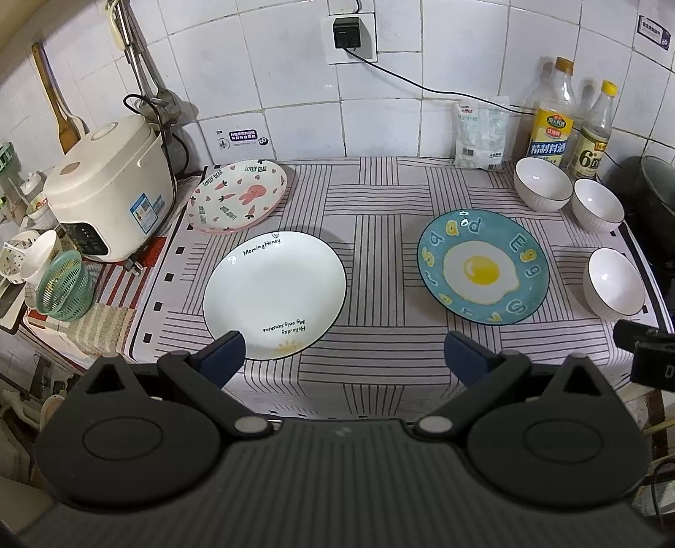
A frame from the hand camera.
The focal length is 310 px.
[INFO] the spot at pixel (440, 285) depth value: 16.2 inches
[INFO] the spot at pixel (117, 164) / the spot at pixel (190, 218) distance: 6.8 inches
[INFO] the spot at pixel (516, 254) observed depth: 16.9 inches
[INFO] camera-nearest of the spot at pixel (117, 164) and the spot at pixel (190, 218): the spot at pixel (117, 164)
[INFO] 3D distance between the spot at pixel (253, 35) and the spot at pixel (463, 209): 18.3 inches
